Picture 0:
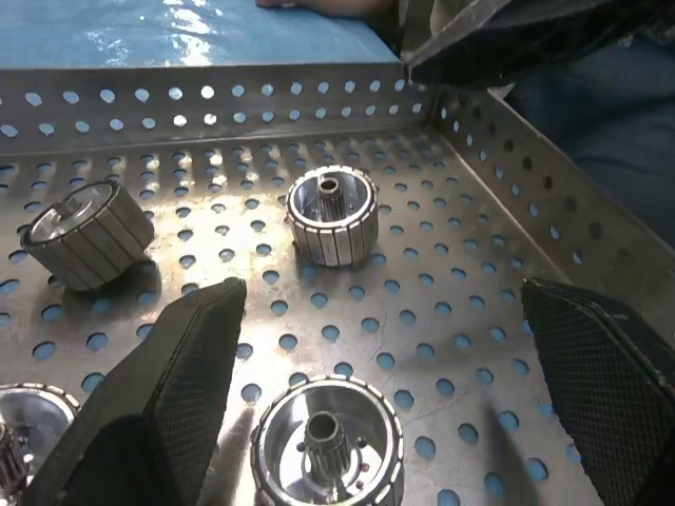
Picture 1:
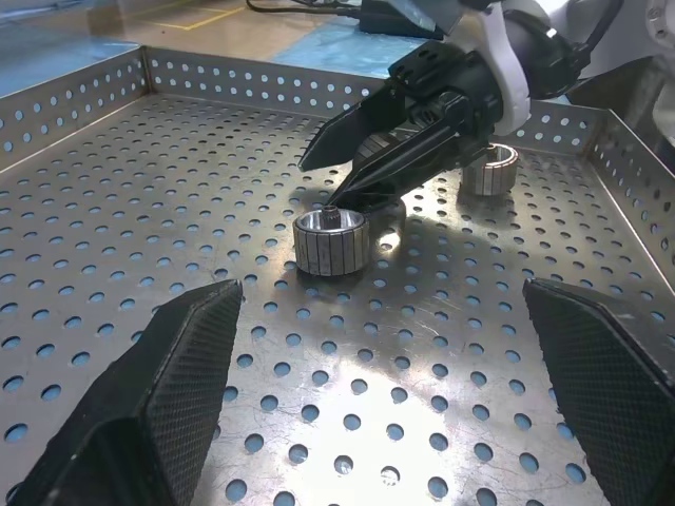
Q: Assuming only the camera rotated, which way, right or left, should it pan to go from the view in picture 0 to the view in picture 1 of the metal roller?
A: left
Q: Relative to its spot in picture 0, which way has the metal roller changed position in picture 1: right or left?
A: right
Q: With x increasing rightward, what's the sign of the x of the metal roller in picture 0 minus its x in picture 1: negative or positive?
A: negative
